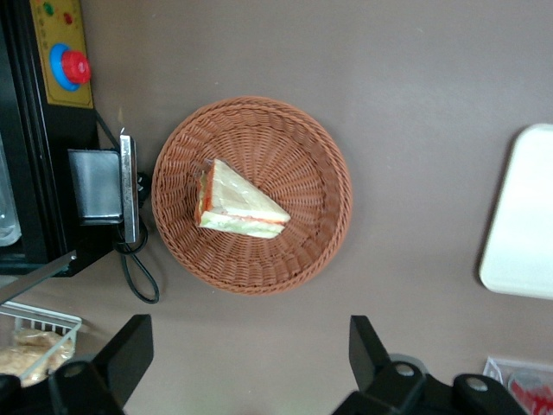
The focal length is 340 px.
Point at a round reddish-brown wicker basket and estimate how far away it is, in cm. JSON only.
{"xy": [302, 156], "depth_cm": 50.5}
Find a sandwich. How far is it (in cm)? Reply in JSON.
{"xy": [238, 208], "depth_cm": 43.4}
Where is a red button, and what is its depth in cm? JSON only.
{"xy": [76, 66], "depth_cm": 44.7}
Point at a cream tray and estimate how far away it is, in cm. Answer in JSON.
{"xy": [527, 217], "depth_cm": 52.0}
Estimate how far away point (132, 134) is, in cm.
52.5
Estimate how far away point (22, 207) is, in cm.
42.5
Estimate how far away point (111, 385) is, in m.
0.11
